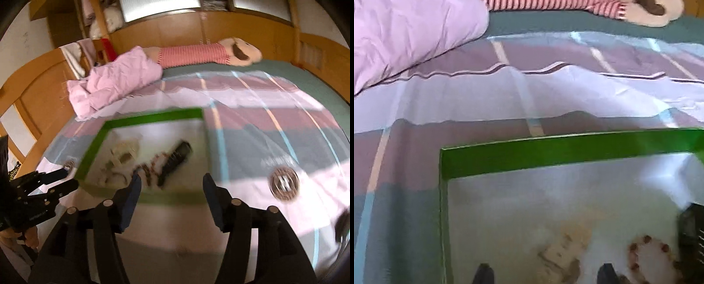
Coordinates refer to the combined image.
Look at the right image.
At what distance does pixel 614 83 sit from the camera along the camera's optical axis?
49.0cm

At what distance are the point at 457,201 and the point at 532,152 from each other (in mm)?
82

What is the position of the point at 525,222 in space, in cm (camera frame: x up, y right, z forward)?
(-7.3, -0.3, 26.9)

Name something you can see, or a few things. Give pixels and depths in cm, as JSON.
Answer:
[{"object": "green box", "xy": [570, 145], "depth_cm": 26.9}]

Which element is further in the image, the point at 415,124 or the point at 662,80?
the point at 662,80

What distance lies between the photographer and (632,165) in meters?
0.300

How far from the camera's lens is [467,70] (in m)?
0.523

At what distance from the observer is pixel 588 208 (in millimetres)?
285

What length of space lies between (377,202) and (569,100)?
0.300 meters

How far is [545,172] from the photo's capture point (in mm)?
279

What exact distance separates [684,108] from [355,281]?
0.523m

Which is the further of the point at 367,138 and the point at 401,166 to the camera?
the point at 367,138

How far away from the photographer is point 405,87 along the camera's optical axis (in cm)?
47.5

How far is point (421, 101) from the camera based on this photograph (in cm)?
43.9

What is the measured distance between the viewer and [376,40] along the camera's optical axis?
0.452 metres

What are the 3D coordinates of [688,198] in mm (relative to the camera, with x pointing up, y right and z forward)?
(-59, 181, 303)

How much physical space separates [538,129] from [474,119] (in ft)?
0.290

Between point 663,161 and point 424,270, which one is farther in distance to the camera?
point 663,161
